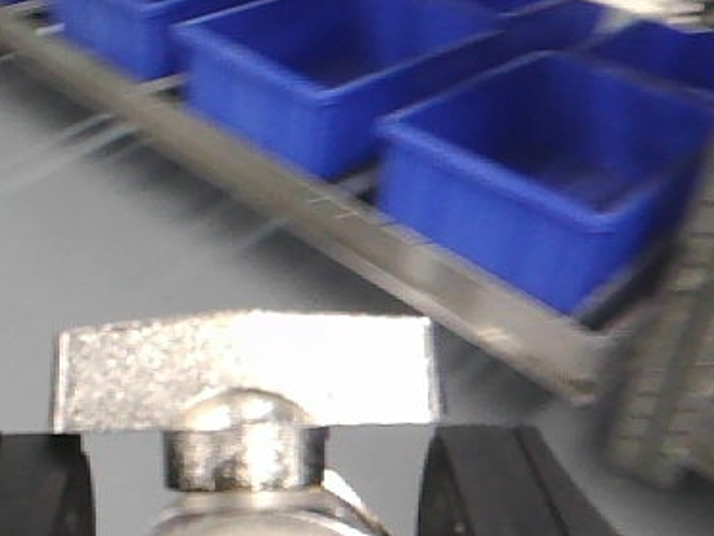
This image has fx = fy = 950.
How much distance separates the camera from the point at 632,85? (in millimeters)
1498 millimeters.

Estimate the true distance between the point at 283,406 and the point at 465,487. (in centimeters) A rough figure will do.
2 centimeters.

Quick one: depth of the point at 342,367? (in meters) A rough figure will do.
0.11 meters.

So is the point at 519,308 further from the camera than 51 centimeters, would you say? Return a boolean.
True

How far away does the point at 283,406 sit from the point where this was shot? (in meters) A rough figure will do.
0.11 meters.

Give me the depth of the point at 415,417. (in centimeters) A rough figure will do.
12 centimeters.

